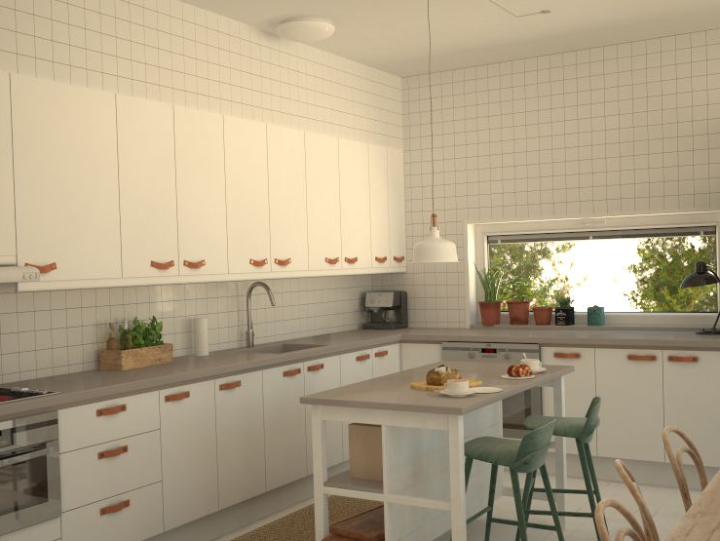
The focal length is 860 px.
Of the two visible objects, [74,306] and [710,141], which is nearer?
[74,306]

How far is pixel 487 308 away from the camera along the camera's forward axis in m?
6.43

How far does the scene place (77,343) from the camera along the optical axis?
4.48 metres

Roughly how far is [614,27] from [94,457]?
402 centimetres

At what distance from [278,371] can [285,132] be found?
60.8 inches

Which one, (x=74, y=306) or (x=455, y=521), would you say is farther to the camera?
(x=74, y=306)

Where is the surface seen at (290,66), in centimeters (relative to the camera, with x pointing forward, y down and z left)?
(557, -131, 44)

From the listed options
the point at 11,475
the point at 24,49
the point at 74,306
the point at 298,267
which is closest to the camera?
the point at 11,475

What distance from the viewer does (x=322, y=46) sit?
5774 mm

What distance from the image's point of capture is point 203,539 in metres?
4.52

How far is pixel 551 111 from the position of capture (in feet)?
20.3

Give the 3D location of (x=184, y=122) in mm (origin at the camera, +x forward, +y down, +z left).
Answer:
(4717, -804, 952)

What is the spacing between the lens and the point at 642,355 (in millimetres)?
5331

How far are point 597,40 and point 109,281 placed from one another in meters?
3.60

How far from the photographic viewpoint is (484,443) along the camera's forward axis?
3.75m

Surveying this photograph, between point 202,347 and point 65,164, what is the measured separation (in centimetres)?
149

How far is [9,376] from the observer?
4138mm

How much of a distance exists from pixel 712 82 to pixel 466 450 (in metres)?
3.35

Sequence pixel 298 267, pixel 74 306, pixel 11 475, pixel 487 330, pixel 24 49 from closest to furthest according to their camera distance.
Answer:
1. pixel 11 475
2. pixel 24 49
3. pixel 74 306
4. pixel 298 267
5. pixel 487 330

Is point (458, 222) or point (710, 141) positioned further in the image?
point (458, 222)

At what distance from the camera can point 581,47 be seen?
19.6ft

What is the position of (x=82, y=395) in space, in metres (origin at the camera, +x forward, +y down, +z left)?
(3.77, 0.54, 1.21)

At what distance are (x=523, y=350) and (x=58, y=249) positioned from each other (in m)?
3.08
